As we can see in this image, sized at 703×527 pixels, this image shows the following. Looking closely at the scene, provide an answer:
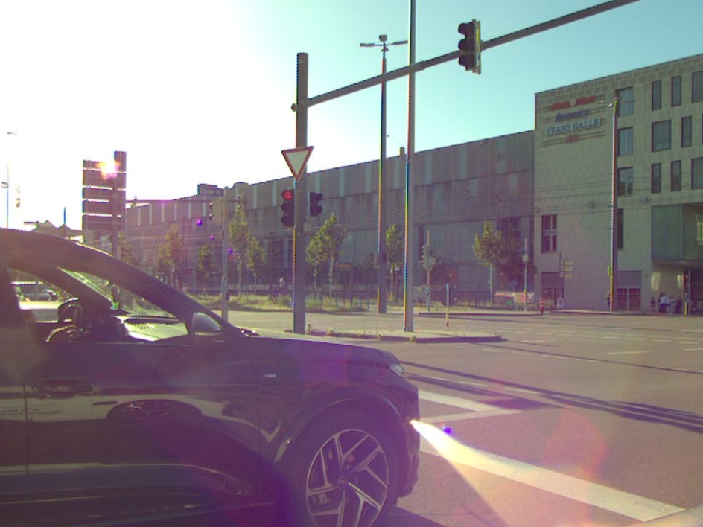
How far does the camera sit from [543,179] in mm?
75869

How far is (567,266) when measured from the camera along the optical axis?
232ft

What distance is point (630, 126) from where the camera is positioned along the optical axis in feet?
228

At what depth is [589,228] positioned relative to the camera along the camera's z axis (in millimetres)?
72191

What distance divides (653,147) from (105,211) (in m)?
52.4

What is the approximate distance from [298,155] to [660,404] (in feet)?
31.1

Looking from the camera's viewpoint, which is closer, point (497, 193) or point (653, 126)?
point (653, 126)

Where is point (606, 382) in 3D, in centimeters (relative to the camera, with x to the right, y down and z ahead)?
(353, 161, 1076)

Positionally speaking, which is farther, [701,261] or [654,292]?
[701,261]

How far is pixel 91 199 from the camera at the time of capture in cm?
3163

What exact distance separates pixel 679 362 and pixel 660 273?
60.3m

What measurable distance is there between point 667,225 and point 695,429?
64173mm

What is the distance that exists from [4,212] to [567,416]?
40.1 meters

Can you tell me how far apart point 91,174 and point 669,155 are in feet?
173

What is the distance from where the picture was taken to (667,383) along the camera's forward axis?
10936 millimetres

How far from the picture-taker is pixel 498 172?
8013 cm

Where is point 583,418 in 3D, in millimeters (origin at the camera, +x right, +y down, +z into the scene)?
(2408, 1573, 8054)

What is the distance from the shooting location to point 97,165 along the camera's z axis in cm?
3177

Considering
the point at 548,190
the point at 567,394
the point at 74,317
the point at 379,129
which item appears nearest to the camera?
the point at 74,317

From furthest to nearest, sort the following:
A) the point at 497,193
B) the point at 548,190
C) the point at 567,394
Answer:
the point at 497,193
the point at 548,190
the point at 567,394

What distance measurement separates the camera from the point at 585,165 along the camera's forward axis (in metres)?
72.7

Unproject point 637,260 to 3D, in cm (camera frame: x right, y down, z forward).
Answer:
(2513, -25, 6877)
